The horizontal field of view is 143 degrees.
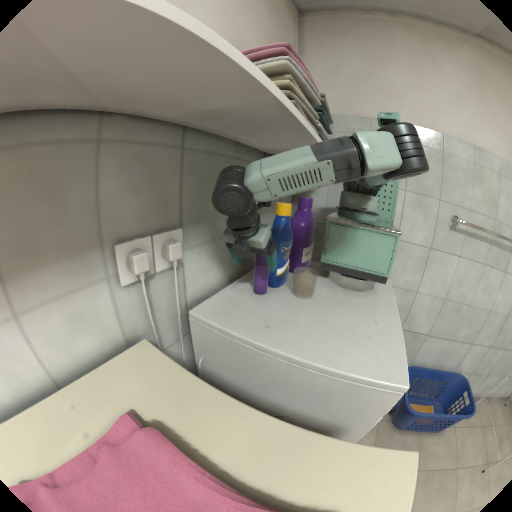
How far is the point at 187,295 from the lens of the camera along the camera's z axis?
1.712 ft

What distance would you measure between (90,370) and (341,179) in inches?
23.29

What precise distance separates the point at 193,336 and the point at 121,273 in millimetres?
286

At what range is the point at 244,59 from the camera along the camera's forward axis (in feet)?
0.493

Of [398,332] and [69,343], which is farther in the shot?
[398,332]

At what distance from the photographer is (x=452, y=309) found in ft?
2.453

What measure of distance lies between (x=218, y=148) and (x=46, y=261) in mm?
475

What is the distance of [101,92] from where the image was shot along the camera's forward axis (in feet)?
0.493

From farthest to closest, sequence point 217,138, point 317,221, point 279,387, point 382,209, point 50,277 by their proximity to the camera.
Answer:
1. point 317,221
2. point 382,209
3. point 217,138
4. point 279,387
5. point 50,277

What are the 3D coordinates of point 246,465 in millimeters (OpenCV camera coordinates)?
(-12, 272, 166)

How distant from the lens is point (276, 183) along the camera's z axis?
0.999 feet

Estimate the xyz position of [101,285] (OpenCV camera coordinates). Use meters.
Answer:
(-0.282, 0.054, 0.297)

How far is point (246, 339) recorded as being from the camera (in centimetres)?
42.4

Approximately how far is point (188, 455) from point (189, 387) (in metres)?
0.126

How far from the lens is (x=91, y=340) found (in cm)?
28.1

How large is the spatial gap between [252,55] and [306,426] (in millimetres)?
936

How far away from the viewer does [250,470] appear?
15.9 cm

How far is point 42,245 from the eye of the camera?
0.611 feet

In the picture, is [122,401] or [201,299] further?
[201,299]

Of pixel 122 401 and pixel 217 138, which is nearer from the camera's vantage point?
pixel 122 401

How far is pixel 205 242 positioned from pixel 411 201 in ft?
3.117

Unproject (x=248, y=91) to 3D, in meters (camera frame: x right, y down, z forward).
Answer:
(-0.010, -0.224, 0.216)

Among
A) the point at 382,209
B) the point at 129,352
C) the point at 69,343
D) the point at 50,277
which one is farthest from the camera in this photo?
the point at 382,209
